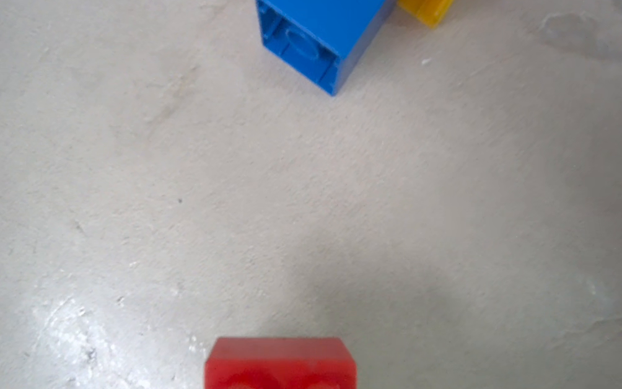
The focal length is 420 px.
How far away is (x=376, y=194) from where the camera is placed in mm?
150

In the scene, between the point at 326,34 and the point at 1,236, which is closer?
the point at 326,34

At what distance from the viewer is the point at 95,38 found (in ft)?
0.50

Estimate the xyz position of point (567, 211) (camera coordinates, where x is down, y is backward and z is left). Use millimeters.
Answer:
(6, -153, -89)

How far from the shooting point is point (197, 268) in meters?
0.14

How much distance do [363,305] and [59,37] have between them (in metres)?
0.14

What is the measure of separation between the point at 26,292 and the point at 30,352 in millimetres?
20

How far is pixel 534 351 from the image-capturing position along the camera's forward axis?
0.483ft

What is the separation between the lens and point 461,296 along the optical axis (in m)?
0.15

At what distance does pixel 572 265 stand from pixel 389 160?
0.07 metres

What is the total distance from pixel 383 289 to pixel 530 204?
0.191ft

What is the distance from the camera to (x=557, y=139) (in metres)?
0.16

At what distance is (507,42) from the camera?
0.16m

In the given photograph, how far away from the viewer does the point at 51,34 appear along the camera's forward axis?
151mm

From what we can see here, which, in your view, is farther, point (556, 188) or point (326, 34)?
point (556, 188)

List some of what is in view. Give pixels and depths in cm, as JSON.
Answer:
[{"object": "red brick", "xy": [279, 375], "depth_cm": 8.4}]

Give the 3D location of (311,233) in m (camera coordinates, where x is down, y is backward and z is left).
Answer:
(0.013, -0.148, 0.000)

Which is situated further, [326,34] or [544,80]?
[544,80]
